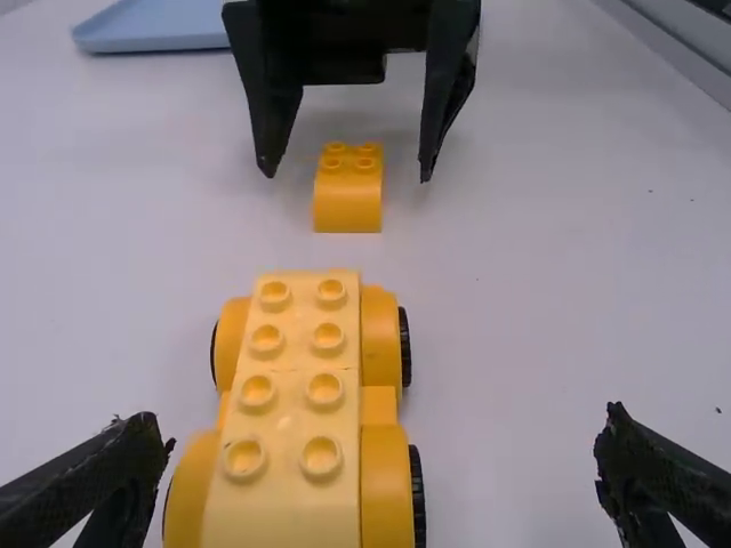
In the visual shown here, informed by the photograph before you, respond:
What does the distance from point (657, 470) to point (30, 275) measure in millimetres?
240

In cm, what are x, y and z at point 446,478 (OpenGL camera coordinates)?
(2.1, -5.9, -13.1)

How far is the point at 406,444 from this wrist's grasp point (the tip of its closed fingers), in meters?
0.01

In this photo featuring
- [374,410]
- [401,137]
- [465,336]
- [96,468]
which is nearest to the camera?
[96,468]

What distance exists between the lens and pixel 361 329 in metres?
0.13

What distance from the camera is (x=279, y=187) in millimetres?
242

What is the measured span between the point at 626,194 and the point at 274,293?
0.19 m

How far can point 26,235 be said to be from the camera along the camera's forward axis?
0.720ft

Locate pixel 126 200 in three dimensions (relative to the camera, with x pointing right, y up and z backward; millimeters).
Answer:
(-134, 42, -239)

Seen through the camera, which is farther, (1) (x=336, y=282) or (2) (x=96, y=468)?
(1) (x=336, y=282)

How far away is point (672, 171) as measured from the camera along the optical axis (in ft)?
0.80

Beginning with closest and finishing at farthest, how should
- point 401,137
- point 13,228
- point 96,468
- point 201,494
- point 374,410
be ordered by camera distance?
point 96,468, point 201,494, point 374,410, point 13,228, point 401,137

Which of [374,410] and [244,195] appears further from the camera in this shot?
[244,195]

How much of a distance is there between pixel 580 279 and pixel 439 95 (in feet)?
0.33

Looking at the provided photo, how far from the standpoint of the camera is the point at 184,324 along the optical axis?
0.18 m

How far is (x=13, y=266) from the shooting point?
0.20 meters

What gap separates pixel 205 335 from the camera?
0.17 meters

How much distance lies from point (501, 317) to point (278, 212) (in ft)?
0.40

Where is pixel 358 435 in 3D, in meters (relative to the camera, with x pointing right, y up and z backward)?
(-0.004, -0.037, -0.103)

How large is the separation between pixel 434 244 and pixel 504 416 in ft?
0.28

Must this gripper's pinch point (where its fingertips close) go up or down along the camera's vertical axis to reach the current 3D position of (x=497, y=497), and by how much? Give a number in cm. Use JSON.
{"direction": "down", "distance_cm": 2.8}

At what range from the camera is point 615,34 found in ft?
1.33

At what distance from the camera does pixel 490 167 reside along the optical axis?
9.89 inches

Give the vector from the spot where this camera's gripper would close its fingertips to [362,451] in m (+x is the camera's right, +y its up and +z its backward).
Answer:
(-0.003, -0.005, -0.008)

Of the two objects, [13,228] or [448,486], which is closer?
[448,486]

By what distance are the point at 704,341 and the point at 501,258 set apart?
81mm

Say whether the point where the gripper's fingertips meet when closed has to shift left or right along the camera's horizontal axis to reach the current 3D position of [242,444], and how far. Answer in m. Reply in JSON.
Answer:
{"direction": "left", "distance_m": 0.030}
